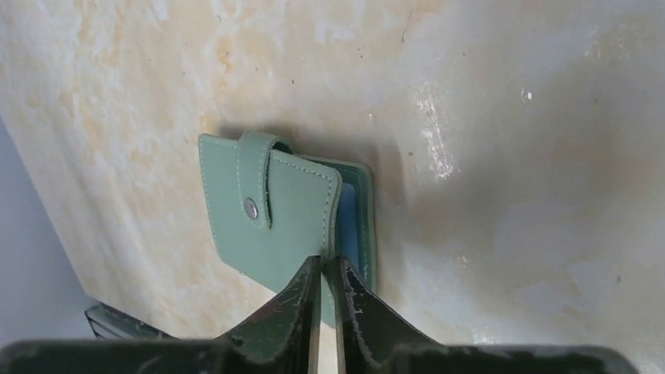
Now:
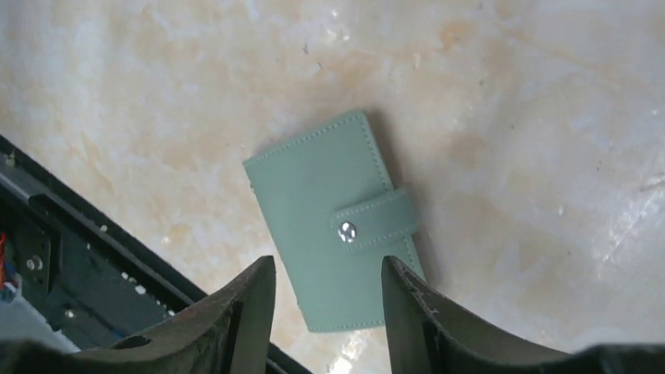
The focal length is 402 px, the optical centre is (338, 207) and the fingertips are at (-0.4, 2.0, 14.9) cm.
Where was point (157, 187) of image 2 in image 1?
[199, 305]
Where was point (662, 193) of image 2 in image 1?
[417, 25]
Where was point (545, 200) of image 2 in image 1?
[355, 120]
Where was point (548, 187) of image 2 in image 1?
[349, 107]
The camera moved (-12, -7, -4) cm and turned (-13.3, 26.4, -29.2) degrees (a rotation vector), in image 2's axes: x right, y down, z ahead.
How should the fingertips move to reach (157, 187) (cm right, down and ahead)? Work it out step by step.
Match in image 1: (199, 305)
Lens distortion: small
With the camera's turn undone = (199, 305) rotated by (13.3, -26.4, 29.2) degrees = (-79, 64)
Disparity in x = -79 − 157 = -236 px
Pixels from centre = -79 − 338 = -417 px
Depth = (focal length × move right − pixels from centre × move ahead) / disparity = (402 × (-12) − (-417) × (-4)) / (-236) = (-4824 − 1668) / (-236) = -6492 / (-236) = 27.5 cm
Right of the camera = (x − centre x) × depth / focal length = (157 − 338) × 27.5 / 402 = -12.4 cm
Down from the camera = (y − centre y) × depth / focal length = (187 − 207) × 27.5 / 402 = -1.4 cm
Offset = (right, down, depth) − fingertips = (-12.4, -1.4, 27.5) − (-0.4, 2.0, 14.9) = (-12.0, -3.4, 12.6) cm
Between the fingers? no
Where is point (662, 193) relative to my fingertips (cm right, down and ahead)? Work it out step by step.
Match in image 1: (417, 25)
Lens distortion: small
With the camera's turn undone = (417, 25) rotated by (13.3, -26.4, 29.2) degrees = (347, -67)
Disparity in x = 347 − 662 = -315 px
Pixels from centre = 347 − 338 = 9 px
Depth = (focal length × move right − pixels from centre × move ahead) / disparity = (402 × (-12) − 9 × (-4)) / (-315) = (-4824 − (-36)) / (-315) = -4788 / (-315) = 15.2 cm
Right of the camera ≈ 12.5 cm
Down from the camera ≈ -0.6 cm
Offset = (right, down, depth) − fingertips = (12.5, -0.6, 15.2) − (-0.4, 2.0, 14.9) = (12.9, -2.6, 0.3) cm
Between the fingers? no
